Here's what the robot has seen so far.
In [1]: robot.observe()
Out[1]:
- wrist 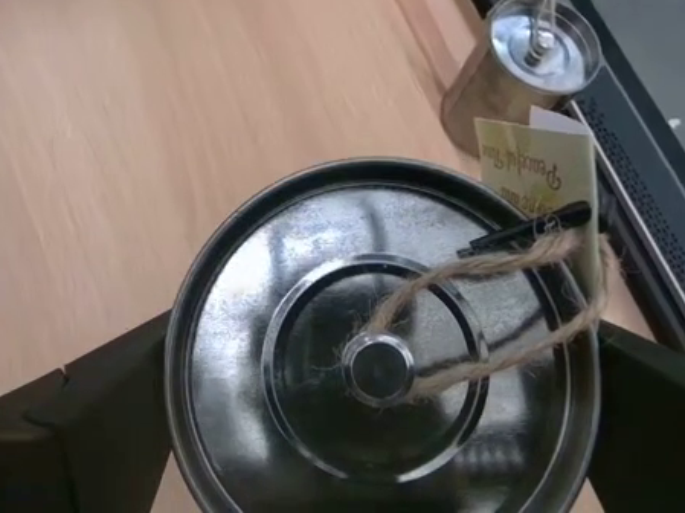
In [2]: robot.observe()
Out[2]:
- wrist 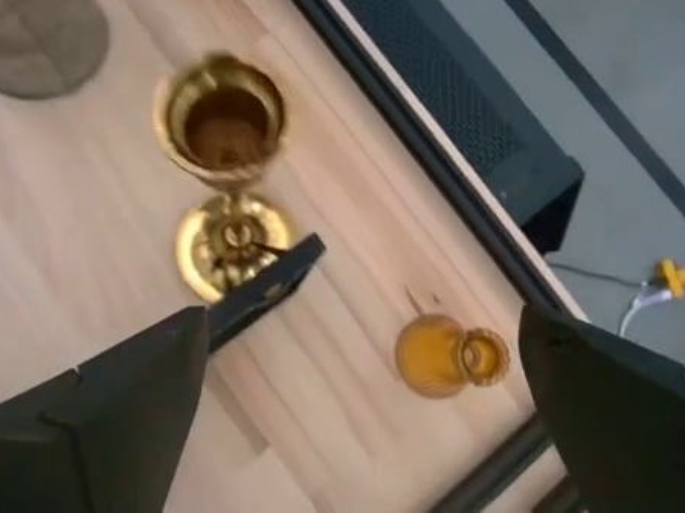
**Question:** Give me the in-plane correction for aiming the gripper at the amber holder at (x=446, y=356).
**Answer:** For the TCP to aim directly at the amber holder at (x=446, y=356), the required in-plane correction is 8.1 centimeters right and 14.9 centimeters down.

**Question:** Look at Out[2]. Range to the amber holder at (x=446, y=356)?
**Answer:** The camera is separated from the amber holder at (x=446, y=356) by 35.8 centimeters.

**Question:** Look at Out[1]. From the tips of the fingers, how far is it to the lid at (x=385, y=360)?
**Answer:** The straight-line distance between the gripper tips and the lid at (x=385, y=360) is 2.5 centimeters.

